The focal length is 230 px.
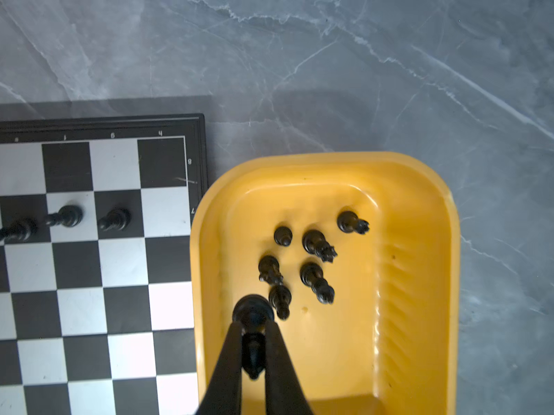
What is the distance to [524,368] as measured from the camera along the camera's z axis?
25.2 cm

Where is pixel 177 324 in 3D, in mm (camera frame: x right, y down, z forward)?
(-81, 88, 183)

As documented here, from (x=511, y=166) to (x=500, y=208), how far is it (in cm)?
3.6

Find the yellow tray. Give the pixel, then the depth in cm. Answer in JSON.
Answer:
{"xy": [450, 251], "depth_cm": 15.5}

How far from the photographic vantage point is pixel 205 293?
148mm

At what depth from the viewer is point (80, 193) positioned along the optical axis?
0.162 meters

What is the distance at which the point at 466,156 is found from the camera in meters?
0.222

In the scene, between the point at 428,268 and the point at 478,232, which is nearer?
the point at 428,268

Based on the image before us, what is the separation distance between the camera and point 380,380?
0.227 meters

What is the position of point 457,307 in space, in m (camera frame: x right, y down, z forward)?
(0.111, 0.058, 0.159)

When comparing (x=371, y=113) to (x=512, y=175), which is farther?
(x=512, y=175)

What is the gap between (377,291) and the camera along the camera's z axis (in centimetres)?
21.9

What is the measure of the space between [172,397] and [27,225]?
17.0 centimetres

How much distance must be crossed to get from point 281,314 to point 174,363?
97 mm

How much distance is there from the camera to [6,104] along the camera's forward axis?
0.545 ft

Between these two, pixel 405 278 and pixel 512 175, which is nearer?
pixel 405 278

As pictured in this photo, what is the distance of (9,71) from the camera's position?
0.164 metres

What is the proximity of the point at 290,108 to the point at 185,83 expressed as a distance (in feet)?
0.294
